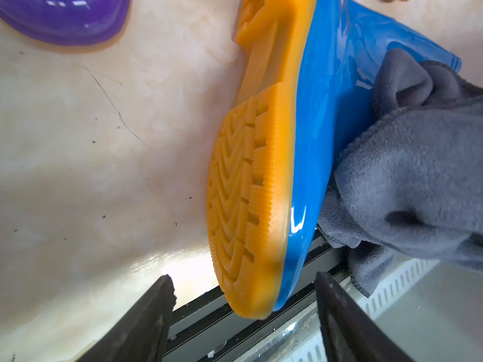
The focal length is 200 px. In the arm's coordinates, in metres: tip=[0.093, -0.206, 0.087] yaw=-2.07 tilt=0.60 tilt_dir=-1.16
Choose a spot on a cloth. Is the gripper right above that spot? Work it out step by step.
Cloth: at (429, 181)
Spot straight below the gripper: (240, 288)
Error right in the image ~ 0.104 m
Error up in the image ~ 0.046 m
Image right, in the arm's axes = (cos(yaw), sin(yaw)) = (cos(-2.07), sin(-2.07)) = (-0.479, -0.878)
Image up, in the arm's axes = (-sin(yaw), cos(yaw)) = (0.878, -0.479)
Move = error right * image right + error up * image up = 0.104 * (-0.479, -0.878) + 0.046 * (0.878, -0.479) = (-0.009, -0.113) m
Target = tip + move = (0.093, -0.206) + (-0.009, -0.113) = (0.084, -0.319) m
Length of the move = sqrt((-0.009)**2 + (-0.113)**2) = 0.113 m
Lined up (within 0.02 m)? 0.113 >= 0.02, so no
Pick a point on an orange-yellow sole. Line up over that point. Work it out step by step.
Orange-yellow sole: at (252, 159)
Spot straight below the gripper: (240, 288)
Error right in the image ~ 0.008 m
Error up in the image ~ 0.058 m
Image right, in the arm's axes = (cos(yaw), sin(yaw)) = (cos(-2.07), sin(-2.07)) = (-0.479, -0.878)
Image up, in the arm's axes = (-sin(yaw), cos(yaw)) = (0.878, -0.479)
Move = error right * image right + error up * image up = 0.008 * (-0.479, -0.878) + 0.058 * (0.878, -0.479) = (0.047, -0.035) m
Target = tip + move = (0.093, -0.206) + (0.047, -0.035) = (0.140, -0.241) m
Length of the move = sqrt(0.047**2 + (-0.035)**2) = 0.059 m
Lined up to begin with (within 0.02 m)? 0.059 >= 0.02, so no
